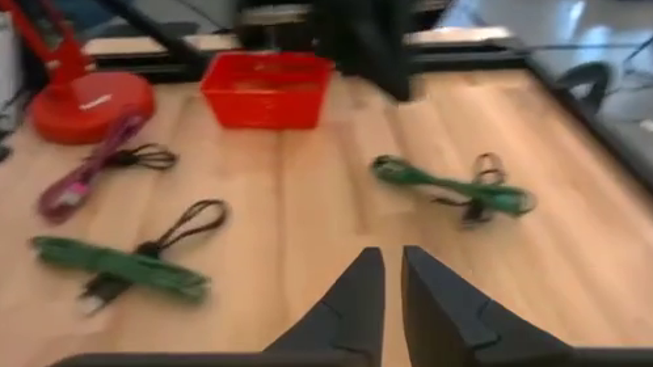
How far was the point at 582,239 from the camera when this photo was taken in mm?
387

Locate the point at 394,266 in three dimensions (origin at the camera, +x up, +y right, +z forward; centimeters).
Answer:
(-7.3, 6.0, 36.9)

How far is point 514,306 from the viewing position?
333mm

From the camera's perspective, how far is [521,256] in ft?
1.221

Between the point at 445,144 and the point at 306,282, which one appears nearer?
the point at 306,282

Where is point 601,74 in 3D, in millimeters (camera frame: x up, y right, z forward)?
(156, 390, 578)

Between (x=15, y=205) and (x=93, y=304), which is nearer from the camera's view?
(x=93, y=304)

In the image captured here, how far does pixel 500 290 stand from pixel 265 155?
0.955 ft

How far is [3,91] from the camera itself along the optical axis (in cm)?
54.9

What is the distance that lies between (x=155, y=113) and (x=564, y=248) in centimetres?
50.9

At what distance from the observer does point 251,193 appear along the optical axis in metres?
0.448

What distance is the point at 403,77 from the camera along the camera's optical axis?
27.6 centimetres

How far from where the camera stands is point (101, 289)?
1.153ft

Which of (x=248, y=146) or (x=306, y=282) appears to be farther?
(x=248, y=146)

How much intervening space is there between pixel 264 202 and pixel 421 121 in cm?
24.2

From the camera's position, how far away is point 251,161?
1.607 ft

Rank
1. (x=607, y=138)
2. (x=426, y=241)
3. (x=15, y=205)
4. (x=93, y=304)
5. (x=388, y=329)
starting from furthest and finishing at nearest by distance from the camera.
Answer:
(x=607, y=138), (x=15, y=205), (x=426, y=241), (x=93, y=304), (x=388, y=329)

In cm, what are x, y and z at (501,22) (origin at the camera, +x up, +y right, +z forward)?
(123.8, 135.3, 320.3)

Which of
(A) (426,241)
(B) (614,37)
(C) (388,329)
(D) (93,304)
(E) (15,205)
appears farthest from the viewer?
(B) (614,37)

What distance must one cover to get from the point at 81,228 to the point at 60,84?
21.8cm

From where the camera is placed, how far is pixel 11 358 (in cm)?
31.4

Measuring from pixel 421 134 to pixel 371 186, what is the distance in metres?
0.123
